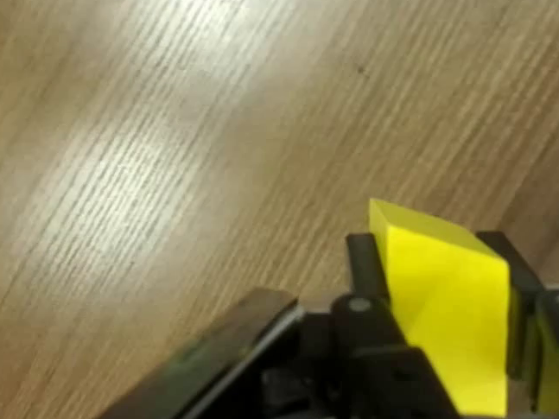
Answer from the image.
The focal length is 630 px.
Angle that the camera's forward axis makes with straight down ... 13°
